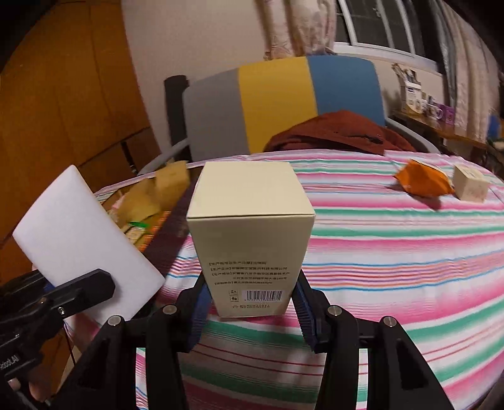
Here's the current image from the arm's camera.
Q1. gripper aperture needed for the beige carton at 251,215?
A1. 4.8 cm.

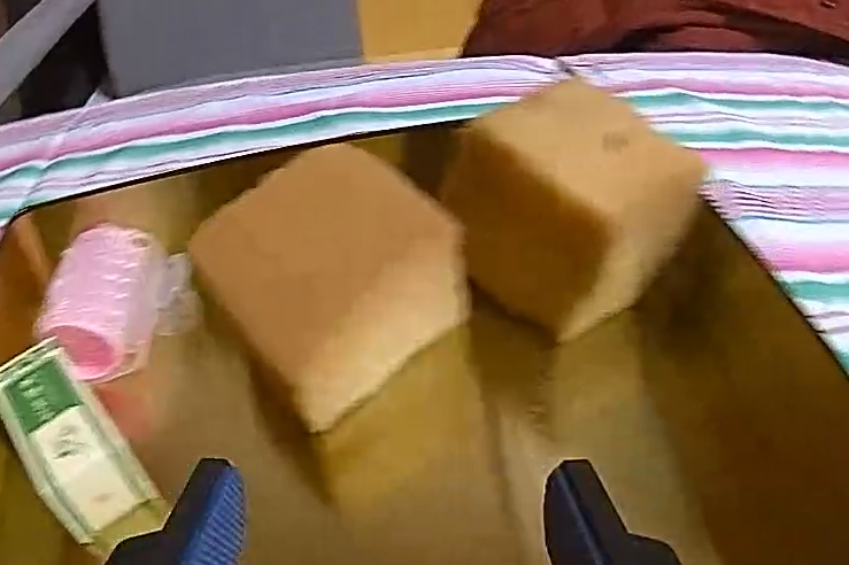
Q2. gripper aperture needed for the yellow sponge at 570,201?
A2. 8.3 cm.

